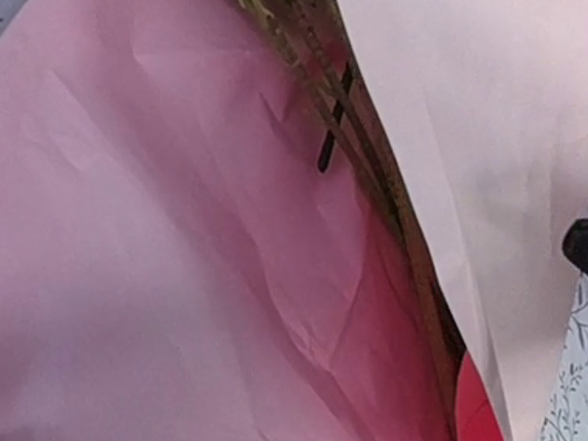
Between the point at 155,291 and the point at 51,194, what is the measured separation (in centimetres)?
4.0

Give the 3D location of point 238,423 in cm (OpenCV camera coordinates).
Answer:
(-1.7, 6.1, 15.0)

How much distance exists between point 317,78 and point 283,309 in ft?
0.349

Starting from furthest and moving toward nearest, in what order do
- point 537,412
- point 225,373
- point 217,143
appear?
point 537,412, point 217,143, point 225,373

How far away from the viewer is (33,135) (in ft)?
0.422

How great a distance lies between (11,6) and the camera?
0.170 meters

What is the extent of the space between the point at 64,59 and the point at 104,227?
0.056 metres

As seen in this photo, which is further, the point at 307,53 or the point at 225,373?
the point at 307,53

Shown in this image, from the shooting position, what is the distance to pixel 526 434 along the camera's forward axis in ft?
0.765

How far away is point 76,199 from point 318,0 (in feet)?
0.541

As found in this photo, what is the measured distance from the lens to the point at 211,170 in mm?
210

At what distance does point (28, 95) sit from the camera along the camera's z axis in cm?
13.0

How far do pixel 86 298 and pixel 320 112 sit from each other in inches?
5.62

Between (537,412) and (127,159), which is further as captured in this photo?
(537,412)

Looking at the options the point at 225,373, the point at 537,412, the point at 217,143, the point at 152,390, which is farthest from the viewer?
the point at 537,412

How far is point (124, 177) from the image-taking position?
0.151m

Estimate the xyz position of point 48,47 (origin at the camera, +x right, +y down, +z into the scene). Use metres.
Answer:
(-0.073, -0.053, 0.142)

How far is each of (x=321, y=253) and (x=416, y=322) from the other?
0.227 feet

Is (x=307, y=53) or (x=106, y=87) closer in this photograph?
(x=106, y=87)

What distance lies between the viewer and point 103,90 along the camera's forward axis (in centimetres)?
16.2

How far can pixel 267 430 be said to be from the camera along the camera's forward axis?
0.157 meters

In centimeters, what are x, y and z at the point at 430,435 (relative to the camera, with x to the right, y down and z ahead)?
(7.1, 11.1, 25.2)

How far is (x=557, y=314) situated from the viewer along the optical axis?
238 millimetres
